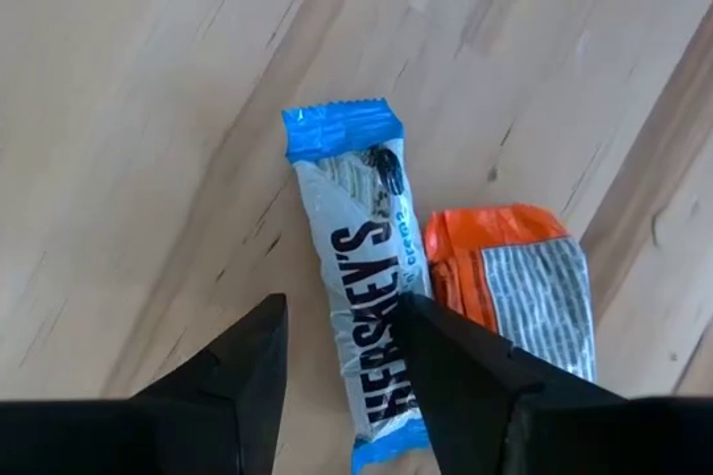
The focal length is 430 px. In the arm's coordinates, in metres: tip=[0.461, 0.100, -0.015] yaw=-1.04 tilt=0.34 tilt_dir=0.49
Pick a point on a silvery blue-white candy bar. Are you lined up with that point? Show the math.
Silvery blue-white candy bar: pixel (363, 284)
Where the gripper would land: (352, 310)
Error right in the image ~ 0.001 m
Error up in the image ~ 0.008 m
Image right, in the arm's axes = (cos(yaw), sin(yaw)) = (cos(-1.04), sin(-1.04)) = (0.506, -0.862)
Image up, in the arm's axes = (-sin(yaw), cos(yaw)) = (0.862, 0.506)
Move = error right * image right + error up * image up = 0.001 * (0.506, -0.862) + 0.008 * (0.862, 0.506) = (0.007, 0.003) m
Goal = tip + move = (0.461, 0.100) + (0.007, 0.003) = (0.468, 0.103) m
Length of the move = sqrt(0.007**2 + 0.003**2) = 0.008 m
Lined up (within 0.02 m)? 0.008 < 0.02, so yes
